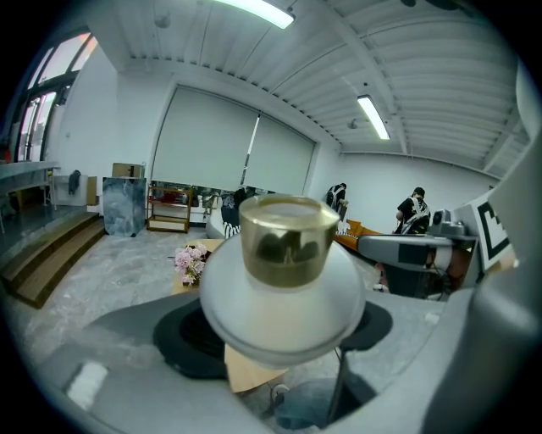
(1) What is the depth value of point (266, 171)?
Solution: Somewhere near 2.65 m.
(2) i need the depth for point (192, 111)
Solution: It's about 1.58 m away.
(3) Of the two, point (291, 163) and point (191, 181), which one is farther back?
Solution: Point (291, 163) is more distant.
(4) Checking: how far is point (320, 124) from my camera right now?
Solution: The camera is 2.53 m from point (320, 124).
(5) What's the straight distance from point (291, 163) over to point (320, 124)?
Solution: Around 1.21 m, point to point.
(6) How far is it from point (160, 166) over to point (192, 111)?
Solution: It comes to 1.09 m.
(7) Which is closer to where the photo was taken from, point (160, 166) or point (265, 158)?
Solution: Looks like point (160, 166).
